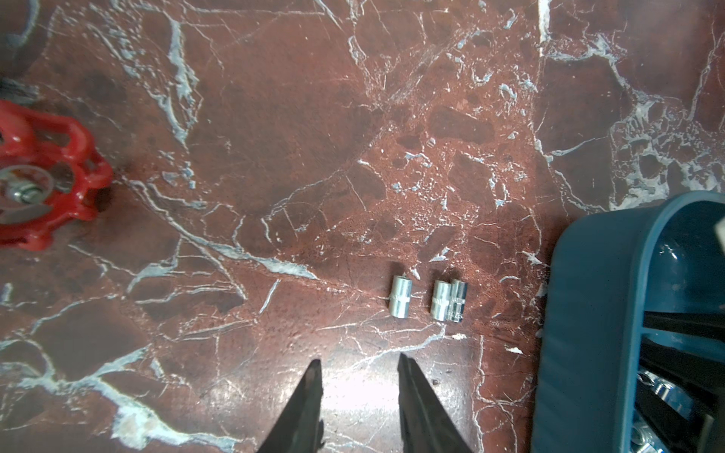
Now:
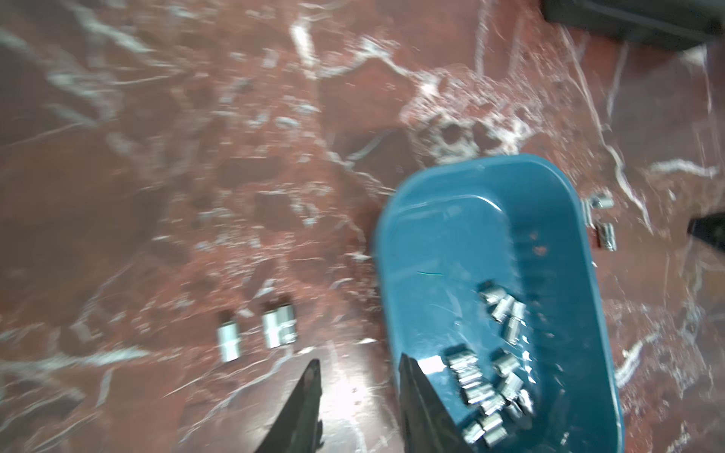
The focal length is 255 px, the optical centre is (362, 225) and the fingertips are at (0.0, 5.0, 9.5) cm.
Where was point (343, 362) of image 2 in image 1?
[488, 363]
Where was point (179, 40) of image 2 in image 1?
out of view
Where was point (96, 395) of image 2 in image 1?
[258, 302]
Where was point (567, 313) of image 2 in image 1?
out of view
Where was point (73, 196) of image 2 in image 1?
[298, 86]
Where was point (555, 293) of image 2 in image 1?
out of view
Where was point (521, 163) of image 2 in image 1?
out of view
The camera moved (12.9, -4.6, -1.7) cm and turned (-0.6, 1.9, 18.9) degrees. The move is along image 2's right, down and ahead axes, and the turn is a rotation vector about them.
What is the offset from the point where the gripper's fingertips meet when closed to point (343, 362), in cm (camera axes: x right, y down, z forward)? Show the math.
Same point in image 1: (488, 363)
Lens distortion: small
Corrected for the turn = (488, 363) rotated by (0.6, -1.9, -18.9) degrees = (514, 311)
Disparity in x = 514 - 343 = 171 px
Pixels from centre = 514 - 362 = 152 px
Depth = (focal length * move right - pixels from centre * move ahead) / disparity = (255 * 12.9 - 152 * (-1.7)) / 171 = (3289.5 - (-258.4)) / 171 = 3547.9 / 171 = 20.7 cm
Right of the camera ~ -1.5 cm
Down from the camera ~ 10.4 cm
Offset = (right, down, depth) - fingertips = (-1.5, 10.4, 20.7) - (0.0, 5.0, 9.5) = (-1.5, 5.4, 11.2) cm
Between the fingers? no
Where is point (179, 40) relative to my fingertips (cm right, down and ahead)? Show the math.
Same point in image 1: out of view, so can't triangulate
Depth ~ 19.6 cm
Right of the camera ~ -14.1 cm
Down from the camera ~ -13.4 cm
Offset = (right, down, depth) - fingertips = (-14.1, -13.4, 19.6) - (0.0, 5.0, 9.5) = (-14.1, -18.4, 10.1) cm
Between the fingers? no
